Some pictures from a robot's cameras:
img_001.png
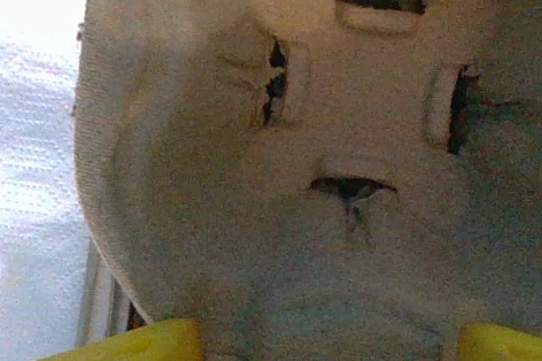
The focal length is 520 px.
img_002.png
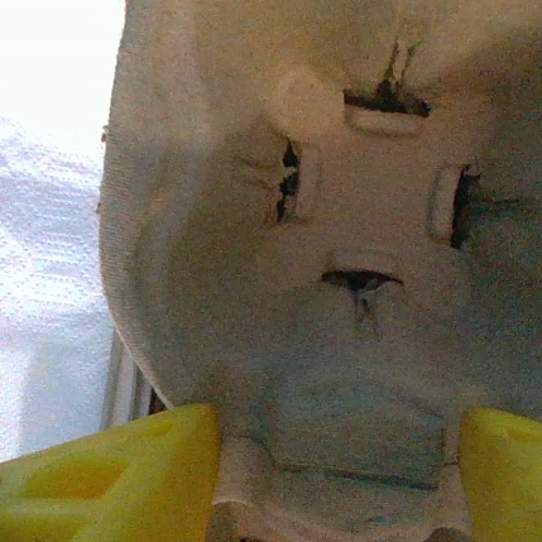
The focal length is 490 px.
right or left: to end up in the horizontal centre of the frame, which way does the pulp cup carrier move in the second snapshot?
left
